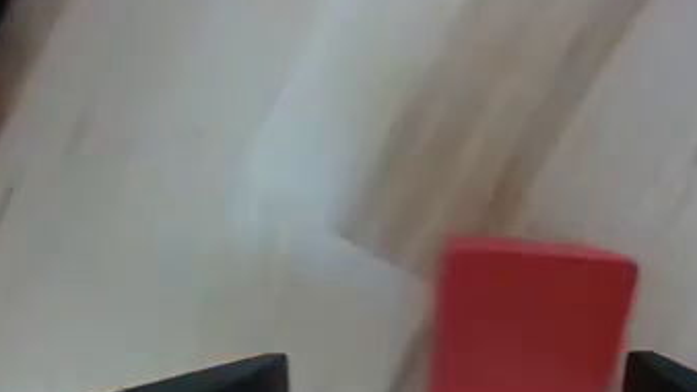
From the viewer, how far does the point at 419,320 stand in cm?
12.1

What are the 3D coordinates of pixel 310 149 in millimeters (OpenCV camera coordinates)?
(-7, -8, 123)

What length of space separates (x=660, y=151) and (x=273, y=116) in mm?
70

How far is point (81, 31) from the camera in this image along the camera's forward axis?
12.7 cm

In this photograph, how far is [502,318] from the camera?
97 mm

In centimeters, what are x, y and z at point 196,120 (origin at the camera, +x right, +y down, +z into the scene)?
(-2.7, -1.3, 12.5)

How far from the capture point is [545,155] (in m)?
0.119

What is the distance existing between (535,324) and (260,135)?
5.9 centimetres

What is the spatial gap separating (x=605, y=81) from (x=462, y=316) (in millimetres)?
51

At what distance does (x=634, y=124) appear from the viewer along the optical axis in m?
0.117

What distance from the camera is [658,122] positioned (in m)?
0.116

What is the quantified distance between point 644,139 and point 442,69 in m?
0.038

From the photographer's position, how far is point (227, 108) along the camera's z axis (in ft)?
0.409

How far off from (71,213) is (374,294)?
0.192 ft

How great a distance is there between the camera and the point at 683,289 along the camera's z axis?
0.380 feet

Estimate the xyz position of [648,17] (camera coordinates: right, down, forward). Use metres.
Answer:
(0.052, -0.031, 0.116)

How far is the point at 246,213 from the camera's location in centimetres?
12.5
